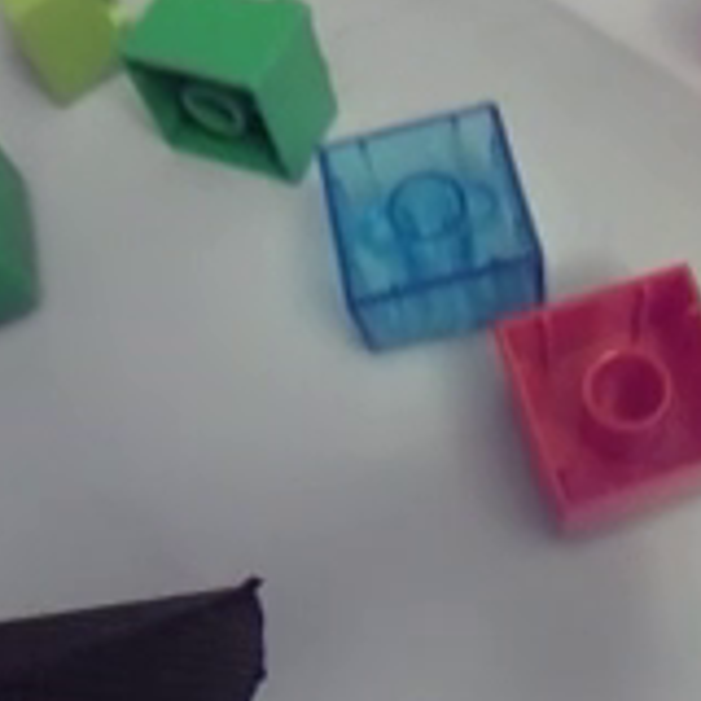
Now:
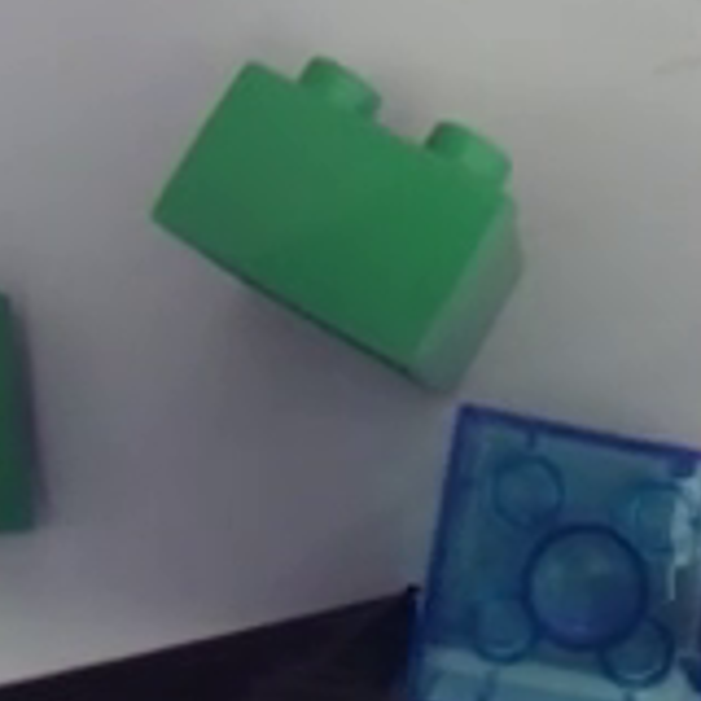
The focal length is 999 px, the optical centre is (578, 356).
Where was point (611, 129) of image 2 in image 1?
[391, 34]
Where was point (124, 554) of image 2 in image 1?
[93, 318]
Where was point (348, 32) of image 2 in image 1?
hidden
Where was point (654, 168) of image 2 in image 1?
[419, 48]
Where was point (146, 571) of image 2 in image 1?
[107, 325]
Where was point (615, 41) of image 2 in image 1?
out of view
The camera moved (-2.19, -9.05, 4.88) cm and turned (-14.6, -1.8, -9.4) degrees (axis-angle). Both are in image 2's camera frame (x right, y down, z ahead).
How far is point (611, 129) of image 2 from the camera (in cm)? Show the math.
In image 1: (391, 34)
Lens distortion: too large to triangulate
Estimated depth ≈ 12.6 cm
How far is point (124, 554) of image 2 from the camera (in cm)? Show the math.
In image 1: (93, 318)
Lens distortion: too large to triangulate
Estimated depth ≈ 11.7 cm
